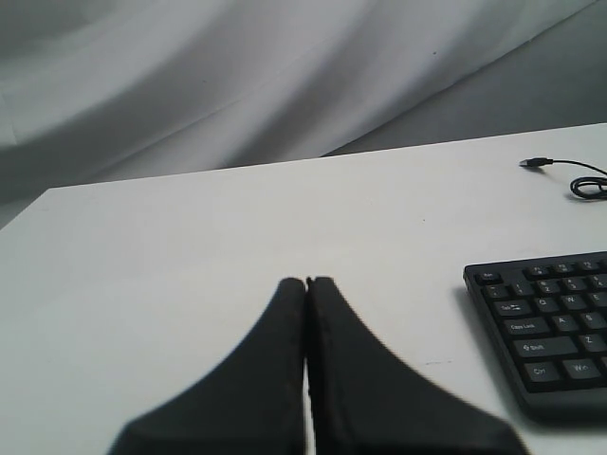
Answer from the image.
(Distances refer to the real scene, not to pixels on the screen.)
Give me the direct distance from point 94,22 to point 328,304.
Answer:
0.927 meters
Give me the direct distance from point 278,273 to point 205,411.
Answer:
0.394 meters
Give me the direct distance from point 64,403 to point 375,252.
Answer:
0.289 meters
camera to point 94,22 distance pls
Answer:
0.862 meters
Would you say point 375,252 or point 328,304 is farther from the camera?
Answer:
point 375,252
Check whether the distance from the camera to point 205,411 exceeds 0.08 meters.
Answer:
no
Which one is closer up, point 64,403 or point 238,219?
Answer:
point 64,403
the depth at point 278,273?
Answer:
0.454 meters
